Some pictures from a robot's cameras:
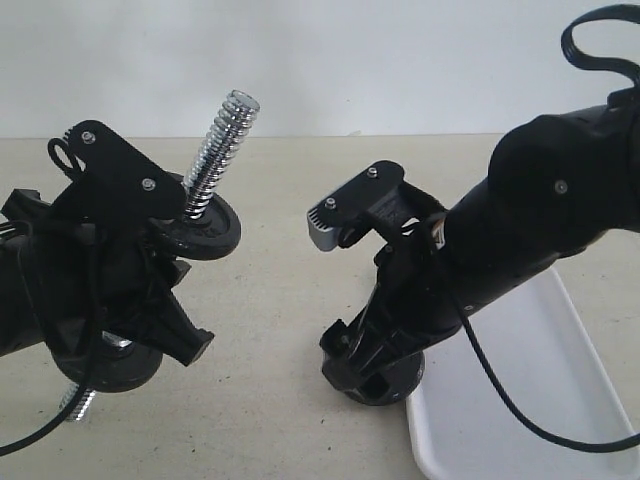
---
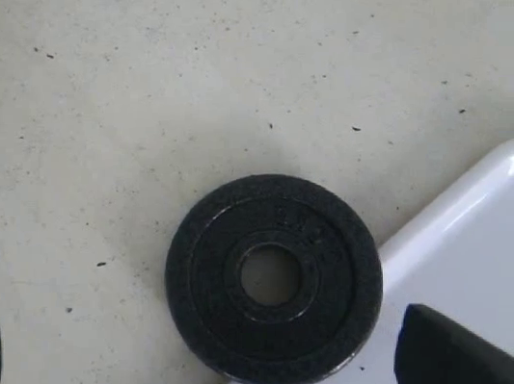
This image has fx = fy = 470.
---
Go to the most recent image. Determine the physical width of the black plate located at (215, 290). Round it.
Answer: 9 cm
